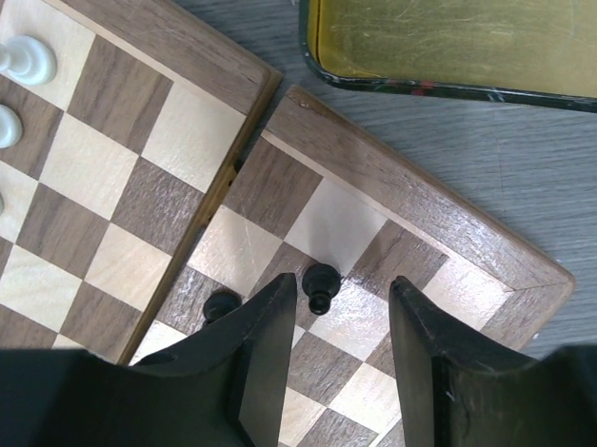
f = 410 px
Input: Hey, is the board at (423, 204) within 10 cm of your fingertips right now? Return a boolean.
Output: True
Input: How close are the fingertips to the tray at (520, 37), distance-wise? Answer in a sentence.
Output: Right now, the tray at (520, 37) is 4.7 in from the gripper tips.
